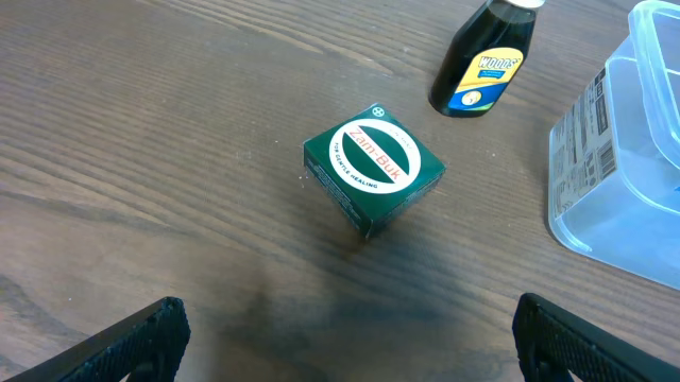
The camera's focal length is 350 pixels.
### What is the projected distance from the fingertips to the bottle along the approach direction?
0.167 meters

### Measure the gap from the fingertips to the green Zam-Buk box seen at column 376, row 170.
0.120 meters

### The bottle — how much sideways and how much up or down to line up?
right: 0.094 meters / up: 0.056 meters

